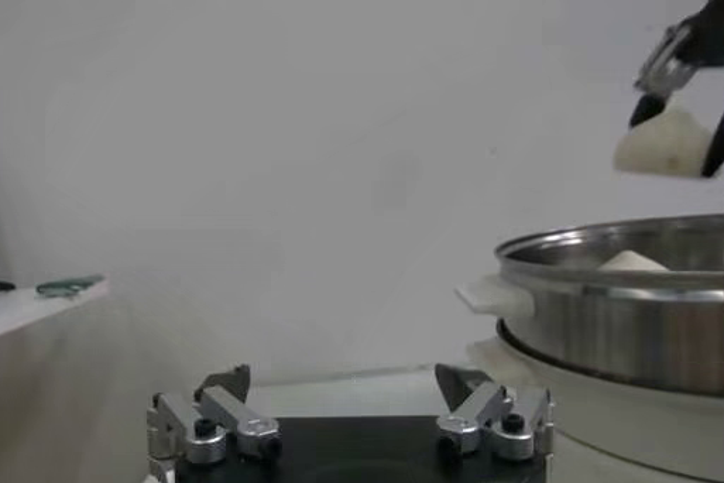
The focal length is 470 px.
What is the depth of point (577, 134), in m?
0.668
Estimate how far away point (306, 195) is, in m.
0.718
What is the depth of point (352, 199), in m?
0.712
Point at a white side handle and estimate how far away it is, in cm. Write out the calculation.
Location: (493, 297)
Opposite edges: (459, 295), (531, 295)
Size in the image = 531 - 459 = 72 px
Real size: about 5.6 cm
Distance from the camera = focal length * real size / size in the image = 470 * 5.6 / 72 = 36.6 cm
